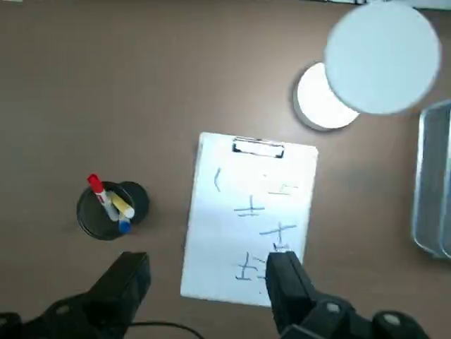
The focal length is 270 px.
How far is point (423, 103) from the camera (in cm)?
50.7
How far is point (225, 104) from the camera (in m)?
0.506
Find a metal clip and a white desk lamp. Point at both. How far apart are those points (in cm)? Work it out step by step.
Metal clip: at (259, 147), depth ≈ 50.4 cm
White desk lamp: at (380, 64), depth ≈ 28.5 cm
Offset in the image plane ≈ 12.3 cm
Depth offset = 50.4 - 28.5 = 21.9 cm
Straight-line distance = sqrt(offset in the image plane^2 + depth offset^2) = sqrt(12.3^2 + 21.9^2) = 25.1 cm
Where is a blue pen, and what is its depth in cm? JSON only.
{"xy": [123, 227], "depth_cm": 38.3}
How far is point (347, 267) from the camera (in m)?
0.512
